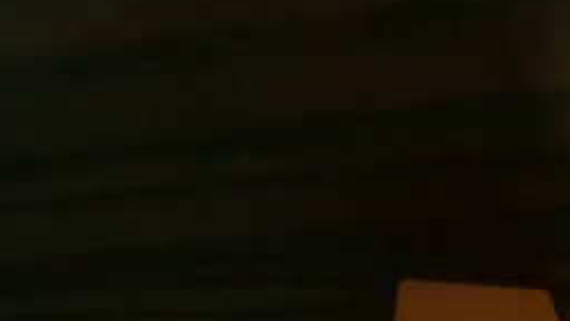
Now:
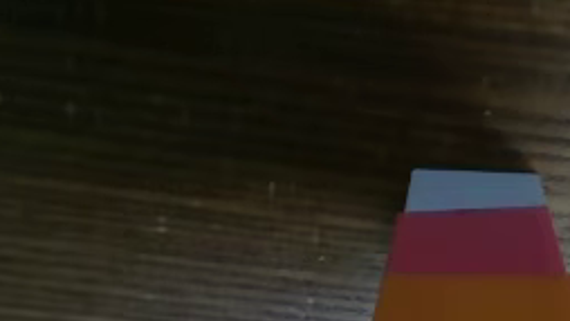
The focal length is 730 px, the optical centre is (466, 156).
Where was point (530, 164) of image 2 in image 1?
out of view
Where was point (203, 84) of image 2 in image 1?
out of view
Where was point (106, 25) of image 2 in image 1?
out of view
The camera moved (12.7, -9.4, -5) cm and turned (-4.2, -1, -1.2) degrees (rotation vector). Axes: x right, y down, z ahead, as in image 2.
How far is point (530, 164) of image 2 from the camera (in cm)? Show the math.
In image 1: out of view, so can't triangulate
Depth ≈ 14.8 cm
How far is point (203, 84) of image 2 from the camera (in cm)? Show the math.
In image 1: out of view, so can't triangulate
Depth ≈ 14.2 cm
